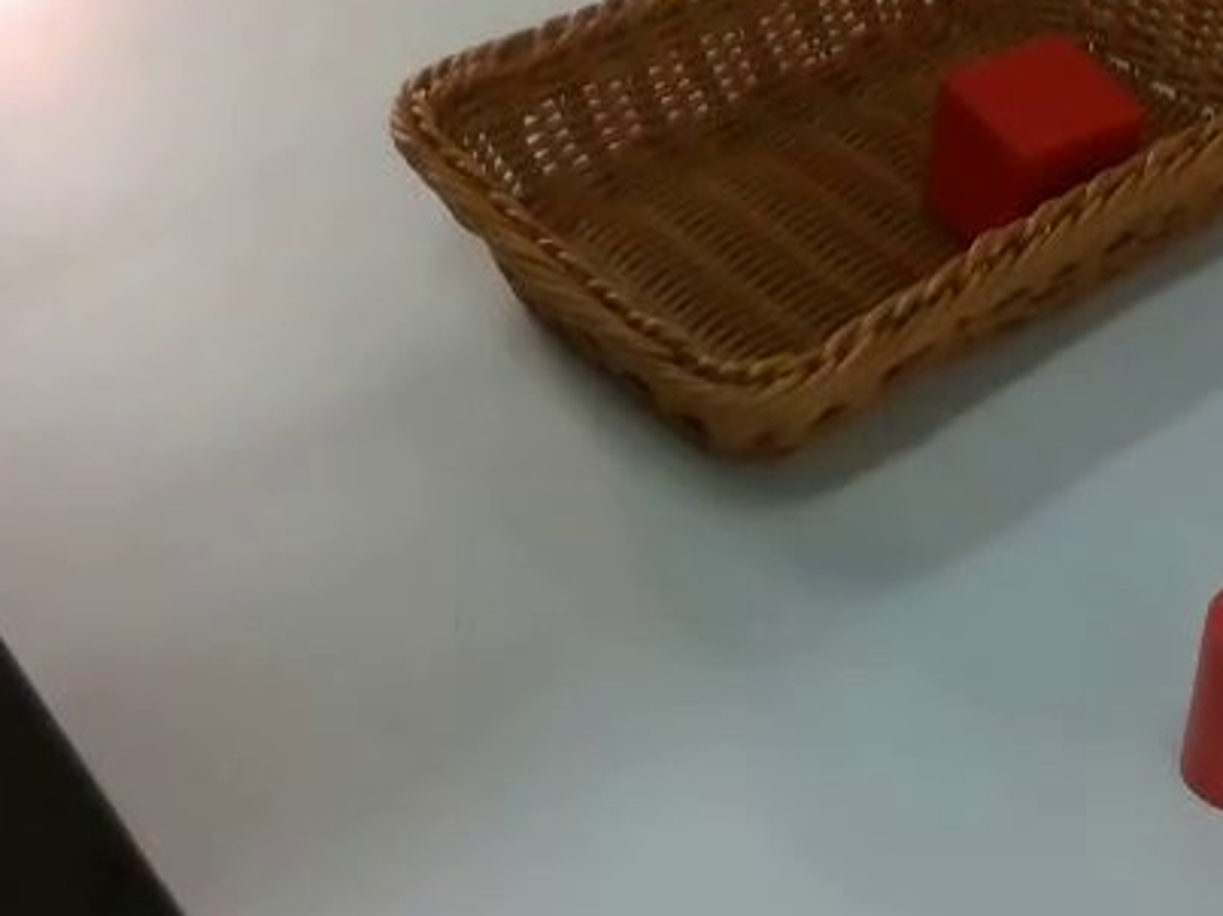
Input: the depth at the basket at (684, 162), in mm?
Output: About 652 millimeters from the camera.
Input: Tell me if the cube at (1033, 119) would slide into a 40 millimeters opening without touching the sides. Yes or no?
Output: No
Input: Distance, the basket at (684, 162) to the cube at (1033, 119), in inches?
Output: Best guess: 5.4 inches.
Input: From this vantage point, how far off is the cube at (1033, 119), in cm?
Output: I'd estimate 57.3 centimeters.
